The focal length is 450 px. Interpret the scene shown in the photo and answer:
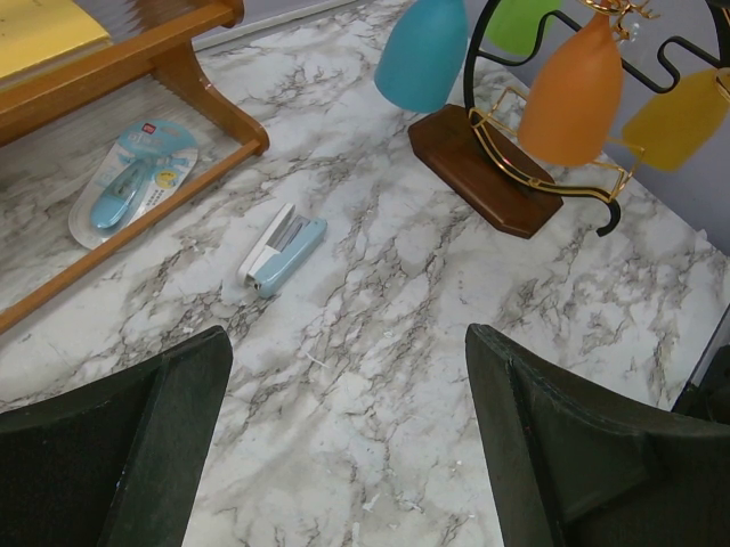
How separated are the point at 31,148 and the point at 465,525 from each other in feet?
1.818

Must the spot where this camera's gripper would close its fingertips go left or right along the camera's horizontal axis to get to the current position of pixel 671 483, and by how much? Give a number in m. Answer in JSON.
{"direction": "right", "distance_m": 0.044}

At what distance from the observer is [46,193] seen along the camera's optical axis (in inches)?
17.00

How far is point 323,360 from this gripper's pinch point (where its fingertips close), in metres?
0.285

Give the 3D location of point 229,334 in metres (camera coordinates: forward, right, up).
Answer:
(0.415, -0.129, -0.051)

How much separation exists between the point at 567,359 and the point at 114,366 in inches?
17.83

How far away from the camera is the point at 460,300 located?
1.628ft

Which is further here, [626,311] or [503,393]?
[626,311]

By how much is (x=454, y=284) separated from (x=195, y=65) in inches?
14.58

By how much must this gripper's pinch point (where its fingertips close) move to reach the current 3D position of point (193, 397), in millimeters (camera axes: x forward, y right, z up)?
(-33, -39, -12)

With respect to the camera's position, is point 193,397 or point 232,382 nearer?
point 193,397

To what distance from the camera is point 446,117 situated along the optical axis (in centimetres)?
61.1

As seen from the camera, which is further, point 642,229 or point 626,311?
point 642,229

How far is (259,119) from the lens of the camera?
0.547 metres

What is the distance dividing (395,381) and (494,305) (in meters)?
0.152

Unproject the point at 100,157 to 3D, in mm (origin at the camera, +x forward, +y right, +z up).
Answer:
(464, -281, 128)

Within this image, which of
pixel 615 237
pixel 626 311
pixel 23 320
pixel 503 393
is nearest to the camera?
pixel 503 393

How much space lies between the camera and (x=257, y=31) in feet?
2.046

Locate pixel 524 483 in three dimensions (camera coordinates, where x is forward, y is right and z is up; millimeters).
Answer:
(97, 34, -45)

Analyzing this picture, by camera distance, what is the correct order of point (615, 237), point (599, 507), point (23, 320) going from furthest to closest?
point (615, 237)
point (23, 320)
point (599, 507)

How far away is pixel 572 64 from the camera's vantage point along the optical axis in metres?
0.364

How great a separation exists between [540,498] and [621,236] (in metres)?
0.618

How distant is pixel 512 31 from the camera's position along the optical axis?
56.0 centimetres

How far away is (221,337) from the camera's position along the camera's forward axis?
0.141m

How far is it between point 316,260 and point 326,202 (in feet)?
0.258

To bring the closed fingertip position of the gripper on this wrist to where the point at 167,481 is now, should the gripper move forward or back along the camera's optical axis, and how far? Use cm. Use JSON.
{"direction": "back", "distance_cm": 4.8}

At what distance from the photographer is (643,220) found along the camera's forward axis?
63.8 cm
